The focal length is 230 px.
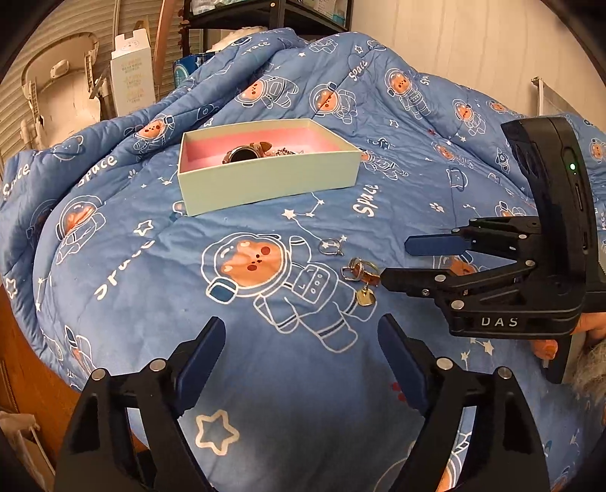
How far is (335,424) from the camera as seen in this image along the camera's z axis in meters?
0.098

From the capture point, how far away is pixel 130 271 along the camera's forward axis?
0.152 m

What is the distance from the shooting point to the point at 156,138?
11.51 inches

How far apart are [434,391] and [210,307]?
0.443ft

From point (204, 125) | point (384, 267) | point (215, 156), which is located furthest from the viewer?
point (204, 125)

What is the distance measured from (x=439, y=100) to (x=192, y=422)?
694mm

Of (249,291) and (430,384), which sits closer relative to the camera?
(430,384)

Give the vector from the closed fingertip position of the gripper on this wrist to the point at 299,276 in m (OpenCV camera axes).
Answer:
(-0.002, -0.019, 0.041)

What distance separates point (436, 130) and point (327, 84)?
292 mm

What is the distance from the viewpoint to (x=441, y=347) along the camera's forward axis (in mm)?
134

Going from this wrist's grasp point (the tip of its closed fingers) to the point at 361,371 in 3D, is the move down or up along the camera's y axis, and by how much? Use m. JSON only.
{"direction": "down", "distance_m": 0.033}

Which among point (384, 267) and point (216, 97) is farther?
point (216, 97)

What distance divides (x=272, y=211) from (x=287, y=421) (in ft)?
0.597

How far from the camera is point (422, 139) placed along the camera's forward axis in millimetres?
430

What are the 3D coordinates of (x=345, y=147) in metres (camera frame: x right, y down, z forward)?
(0.054, -0.134, 0.265)

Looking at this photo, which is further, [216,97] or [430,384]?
[216,97]

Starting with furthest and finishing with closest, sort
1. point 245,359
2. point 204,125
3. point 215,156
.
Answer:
point 204,125 > point 215,156 > point 245,359

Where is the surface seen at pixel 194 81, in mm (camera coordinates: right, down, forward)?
(-247, -396, 377)

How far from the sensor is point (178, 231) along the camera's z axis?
0.633 feet

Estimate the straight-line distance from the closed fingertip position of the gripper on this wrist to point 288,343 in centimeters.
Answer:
2.0

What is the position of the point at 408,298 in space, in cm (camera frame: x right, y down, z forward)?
(8.2, 3.4, 16.4)

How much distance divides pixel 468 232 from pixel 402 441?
0.516ft

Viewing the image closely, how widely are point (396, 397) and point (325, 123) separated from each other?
443 mm

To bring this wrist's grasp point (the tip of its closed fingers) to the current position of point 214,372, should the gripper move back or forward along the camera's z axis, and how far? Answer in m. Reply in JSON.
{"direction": "back", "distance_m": 0.018}

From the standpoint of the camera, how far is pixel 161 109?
310mm

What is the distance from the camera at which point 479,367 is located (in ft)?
0.397

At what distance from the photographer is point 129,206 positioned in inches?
8.29
